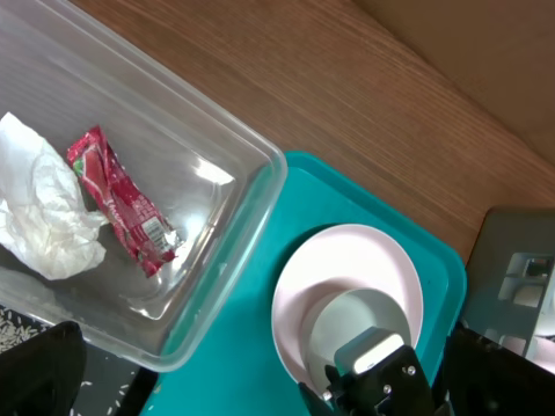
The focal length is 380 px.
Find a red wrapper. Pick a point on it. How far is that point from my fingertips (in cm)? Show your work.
Where the fingertips would meet: pixel (263, 343), depth ~ 9.5 cm
Red wrapper: pixel (145, 233), depth ~ 32.1 cm
Forward = object depth - fingertip depth = 32.1 - 9.5 = 22.6 cm
Right of the fingertips ~ -10.3 cm
Down from the fingertips ~ -1.4 cm
Total distance = sqrt(forward**2 + right**2 + down**2) = sqrt(22.6**2 + (-10.3)**2 + (-1.4)**2) = 24.9 cm
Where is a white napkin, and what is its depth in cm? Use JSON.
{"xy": [16, 202], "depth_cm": 28.5}
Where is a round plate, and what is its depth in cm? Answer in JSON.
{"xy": [351, 258], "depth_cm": 42.0}
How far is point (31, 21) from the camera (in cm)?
31.7
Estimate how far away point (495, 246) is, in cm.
47.1
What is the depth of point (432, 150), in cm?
48.1
